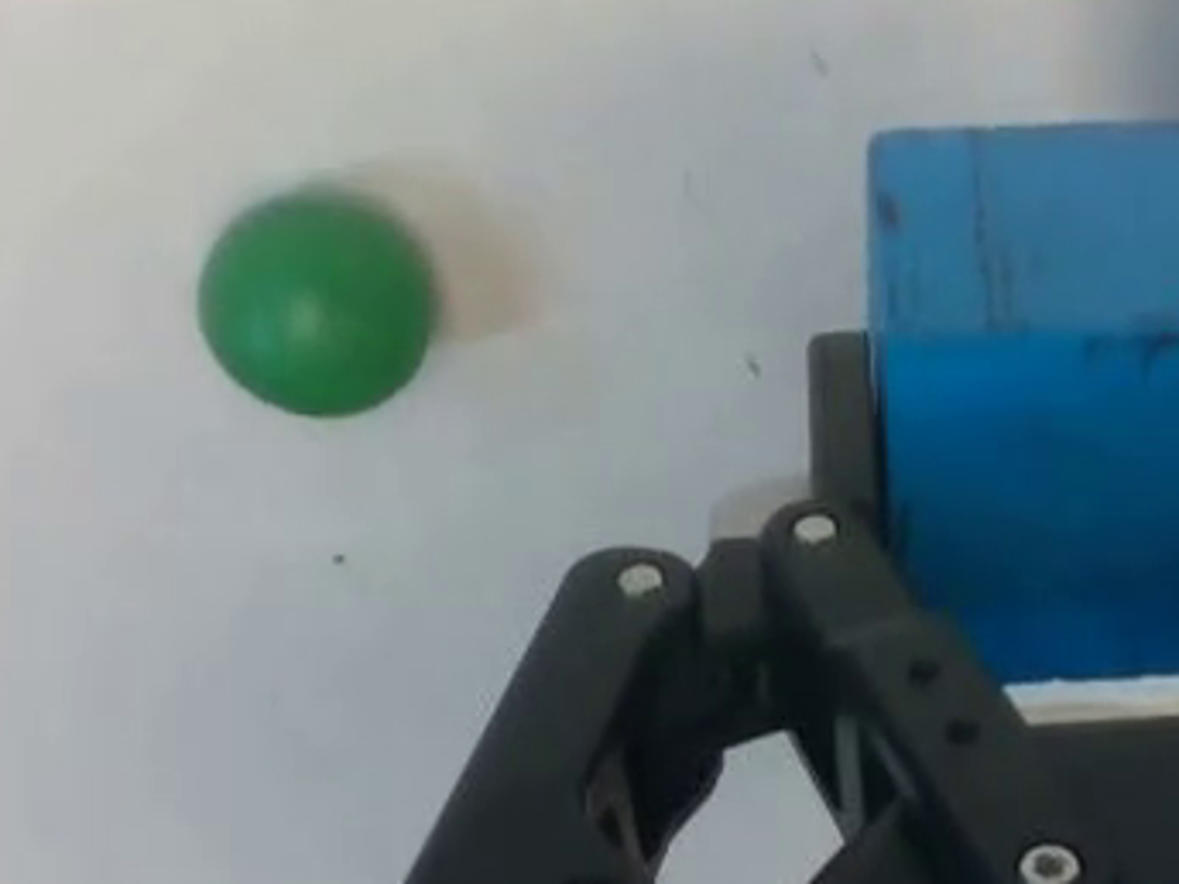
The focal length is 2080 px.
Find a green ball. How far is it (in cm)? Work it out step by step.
Location: (320, 292)
Endpoints: (213, 250), (424, 356)
Span in pixels = √((424 - 213)² + (356 - 250)²) = 236 px
Real span ≈ 4.3 cm
Distance from the camera = focal length · real span / span in pixels = 2080 · 4.3 / 236 = 37.9 cm
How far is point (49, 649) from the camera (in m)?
0.51
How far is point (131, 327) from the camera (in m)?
0.44
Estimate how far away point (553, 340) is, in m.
0.44
